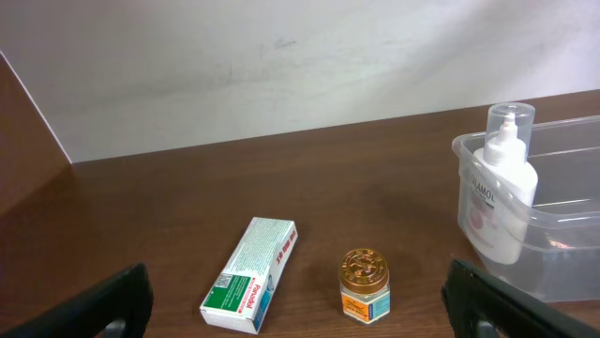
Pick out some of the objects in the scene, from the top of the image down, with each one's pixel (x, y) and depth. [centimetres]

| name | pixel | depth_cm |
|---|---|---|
| white pump bottle | [491, 228] | 25.8 |
| clear plastic container | [559, 259] | 21.5 |
| small jar with brown lid | [364, 273] | 23.6 |

